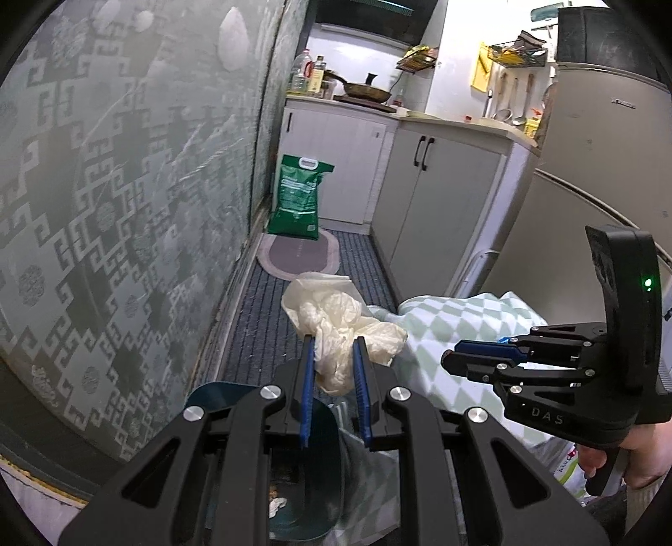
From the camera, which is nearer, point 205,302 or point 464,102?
point 205,302

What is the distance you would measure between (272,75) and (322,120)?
0.37 metres

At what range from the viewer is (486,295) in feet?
1.25

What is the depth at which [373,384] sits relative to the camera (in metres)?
0.08

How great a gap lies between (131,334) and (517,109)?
5.251ft

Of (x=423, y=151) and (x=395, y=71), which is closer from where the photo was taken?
(x=423, y=151)

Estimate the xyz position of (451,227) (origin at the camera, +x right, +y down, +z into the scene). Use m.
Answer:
(0.336, -0.145, 0.674)

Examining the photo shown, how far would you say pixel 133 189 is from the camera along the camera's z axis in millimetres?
210

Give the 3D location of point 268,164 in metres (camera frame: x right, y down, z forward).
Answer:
(-0.362, -0.632, 1.295)

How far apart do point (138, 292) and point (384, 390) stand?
12.35 inches

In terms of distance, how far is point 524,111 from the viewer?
30.94 inches

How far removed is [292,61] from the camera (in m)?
1.16

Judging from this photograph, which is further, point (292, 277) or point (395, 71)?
point (395, 71)

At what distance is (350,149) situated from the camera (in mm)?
1218

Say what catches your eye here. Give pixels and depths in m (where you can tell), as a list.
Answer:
- crumpled white tissue (342,325): 0.138 m
- dark teal trash bin (313,469)
- fridge (597,177)
- green sack (298,197): 1.247 m
- oval mat (300,254): 1.201 m
- cloth (440,335): 0.264 m

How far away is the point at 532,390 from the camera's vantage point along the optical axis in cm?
9.7

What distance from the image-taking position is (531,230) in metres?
0.44

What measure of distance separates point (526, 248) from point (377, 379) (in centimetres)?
56.3
